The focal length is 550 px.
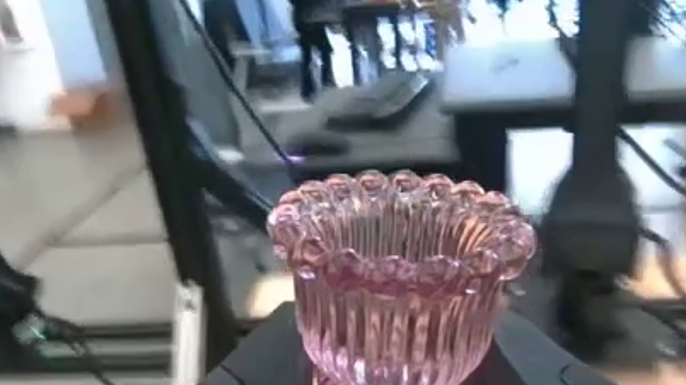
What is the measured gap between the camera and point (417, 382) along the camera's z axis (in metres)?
0.077

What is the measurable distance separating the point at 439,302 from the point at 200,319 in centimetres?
47.7

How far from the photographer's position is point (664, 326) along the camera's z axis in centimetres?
51.2

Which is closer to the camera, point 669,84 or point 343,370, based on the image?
point 343,370

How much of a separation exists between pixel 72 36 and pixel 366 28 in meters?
2.914

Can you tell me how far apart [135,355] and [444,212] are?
0.556m

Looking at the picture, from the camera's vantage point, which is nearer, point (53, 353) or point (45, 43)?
point (53, 353)

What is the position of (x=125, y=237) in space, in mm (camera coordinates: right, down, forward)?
(-1164, 243, 2887)

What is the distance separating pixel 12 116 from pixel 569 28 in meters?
5.362

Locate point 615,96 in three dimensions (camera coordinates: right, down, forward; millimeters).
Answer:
(206, -73, 429)

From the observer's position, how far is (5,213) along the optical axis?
11.169 ft

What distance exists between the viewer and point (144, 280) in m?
2.431

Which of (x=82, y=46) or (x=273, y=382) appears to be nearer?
(x=273, y=382)

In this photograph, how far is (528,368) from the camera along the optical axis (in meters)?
0.073

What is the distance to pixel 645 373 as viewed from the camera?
486 millimetres

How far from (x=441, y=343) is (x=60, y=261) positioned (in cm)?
300.1

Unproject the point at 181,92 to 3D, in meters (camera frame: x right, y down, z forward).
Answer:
(-0.134, -0.082, 0.458)

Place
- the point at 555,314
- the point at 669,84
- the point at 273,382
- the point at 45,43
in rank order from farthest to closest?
the point at 45,43
the point at 669,84
the point at 555,314
the point at 273,382

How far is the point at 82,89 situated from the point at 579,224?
5.241 metres

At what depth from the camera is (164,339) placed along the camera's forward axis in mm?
587

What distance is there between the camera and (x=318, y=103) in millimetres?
1204

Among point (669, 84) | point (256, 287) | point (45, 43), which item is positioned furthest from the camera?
point (45, 43)

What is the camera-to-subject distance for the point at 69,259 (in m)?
2.699
